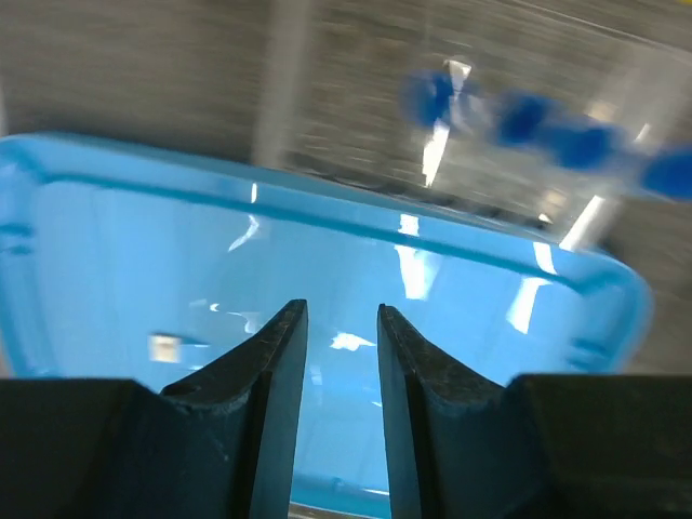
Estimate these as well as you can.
the blue tray at (133, 245) observed depth: 8.5 inches
the small blue cap at (666, 177) fingertip range: 4.0 inches
sideways offset of the blue tray at (133, 245) from fingertips: left by 4.2 inches
